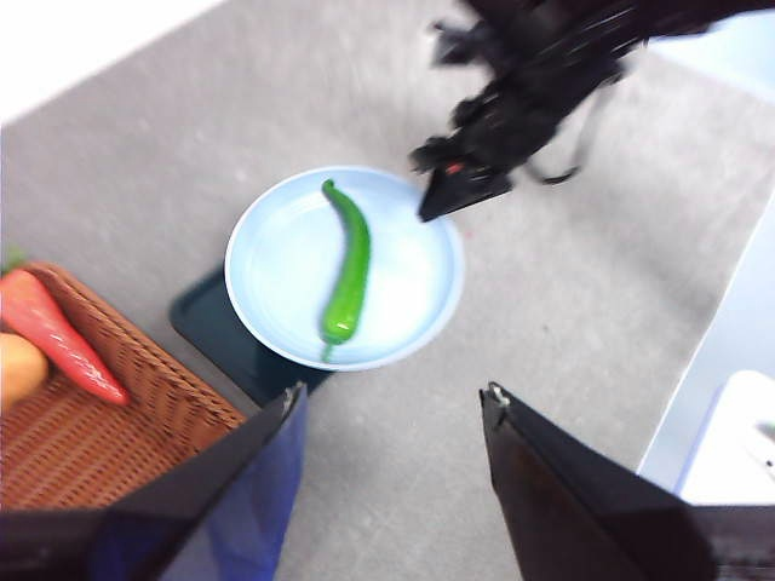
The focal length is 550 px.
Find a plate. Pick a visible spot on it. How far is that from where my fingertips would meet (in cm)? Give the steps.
Where the fingertips would meet: at (400, 423), depth ≈ 12.3 cm
Plate: at (412, 279), depth ≈ 46.1 cm
Forward = object depth − fingertip depth = 46.1 − 12.3 = 33.8 cm
Right of the fingertips ≈ 1.2 cm
Down from the fingertips ≈ -4.0 cm
Straight-line distance = √(forward² + right² + down²) = √(33.8² + 1.2² + (-4.0)²) = 34.1 cm
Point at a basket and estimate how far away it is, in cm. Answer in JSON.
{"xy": [108, 410], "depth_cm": 46.0}
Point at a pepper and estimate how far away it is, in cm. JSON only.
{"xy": [350, 260], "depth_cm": 44.8}
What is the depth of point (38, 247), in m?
0.560
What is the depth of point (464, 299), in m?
0.555
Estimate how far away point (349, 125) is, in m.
0.687
